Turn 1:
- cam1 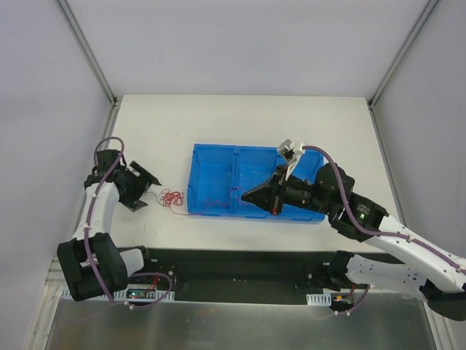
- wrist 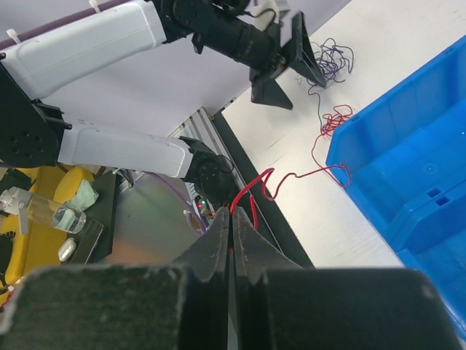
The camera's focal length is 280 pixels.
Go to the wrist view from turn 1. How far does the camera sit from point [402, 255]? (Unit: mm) ~332 mm.
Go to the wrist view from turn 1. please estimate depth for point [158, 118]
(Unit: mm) ~786 mm.
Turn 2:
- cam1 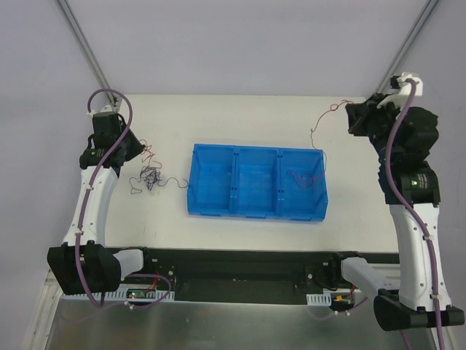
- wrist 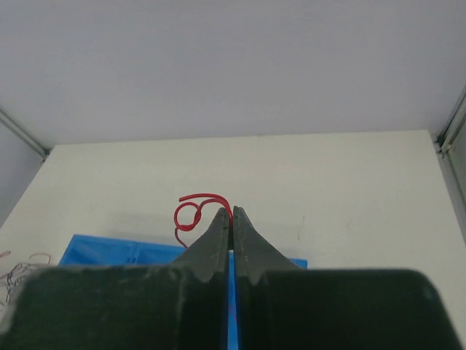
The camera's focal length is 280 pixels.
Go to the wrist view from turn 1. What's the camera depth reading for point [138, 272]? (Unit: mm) ~33 mm.
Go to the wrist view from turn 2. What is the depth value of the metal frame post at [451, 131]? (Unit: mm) ~631 mm.
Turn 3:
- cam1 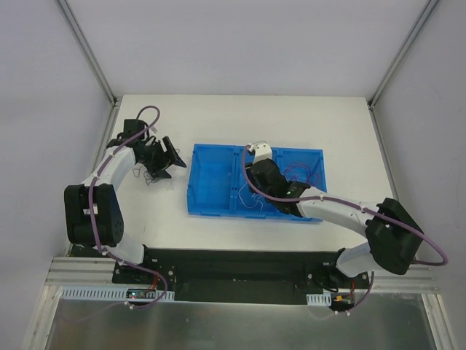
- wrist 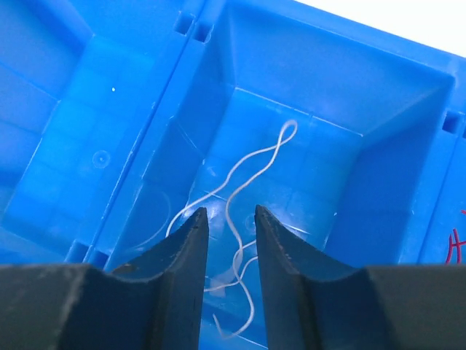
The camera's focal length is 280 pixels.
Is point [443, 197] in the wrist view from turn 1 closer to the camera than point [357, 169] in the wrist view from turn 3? No.
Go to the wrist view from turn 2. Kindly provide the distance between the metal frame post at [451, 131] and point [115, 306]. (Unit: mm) ~792 mm.
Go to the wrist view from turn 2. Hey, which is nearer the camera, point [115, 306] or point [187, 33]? Point [115, 306].
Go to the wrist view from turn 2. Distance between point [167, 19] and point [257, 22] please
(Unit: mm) ~175 mm.
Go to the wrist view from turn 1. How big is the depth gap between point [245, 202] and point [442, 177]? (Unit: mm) ~174 mm.
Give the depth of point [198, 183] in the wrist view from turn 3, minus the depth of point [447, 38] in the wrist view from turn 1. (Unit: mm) -231 mm.
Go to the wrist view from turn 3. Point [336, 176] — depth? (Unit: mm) ~254 mm.
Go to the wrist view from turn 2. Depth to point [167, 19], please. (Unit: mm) ~545 mm.
